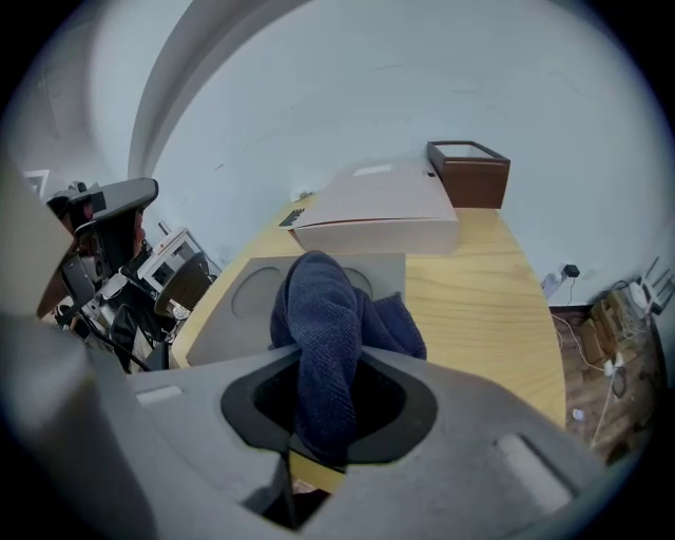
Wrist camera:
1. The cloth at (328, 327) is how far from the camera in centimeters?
about 8.6 centimeters
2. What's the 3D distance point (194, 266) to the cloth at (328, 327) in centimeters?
about 116.4 centimeters
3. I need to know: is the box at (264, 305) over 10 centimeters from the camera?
yes
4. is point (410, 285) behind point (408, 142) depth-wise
no
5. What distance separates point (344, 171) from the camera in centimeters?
about 41.6 centimeters
